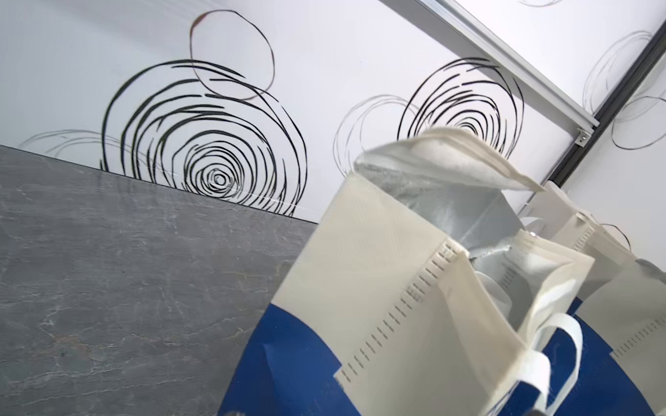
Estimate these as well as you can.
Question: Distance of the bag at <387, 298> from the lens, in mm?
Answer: I'd say 133mm.

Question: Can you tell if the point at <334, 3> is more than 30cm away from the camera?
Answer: Yes.

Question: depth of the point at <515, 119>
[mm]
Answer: It's 717mm away.

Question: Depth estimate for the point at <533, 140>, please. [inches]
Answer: Around 29.9in.

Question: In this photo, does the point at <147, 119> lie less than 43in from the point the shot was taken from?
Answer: Yes.

